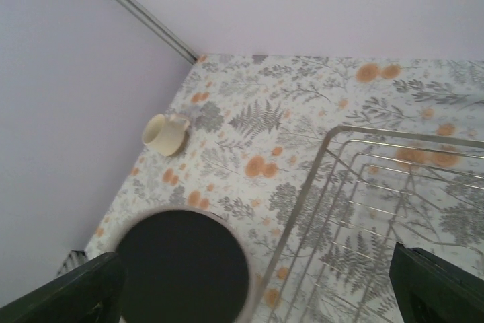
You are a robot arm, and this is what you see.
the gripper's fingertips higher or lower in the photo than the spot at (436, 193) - Lower.
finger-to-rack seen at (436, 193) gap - 34.5 centimetres.
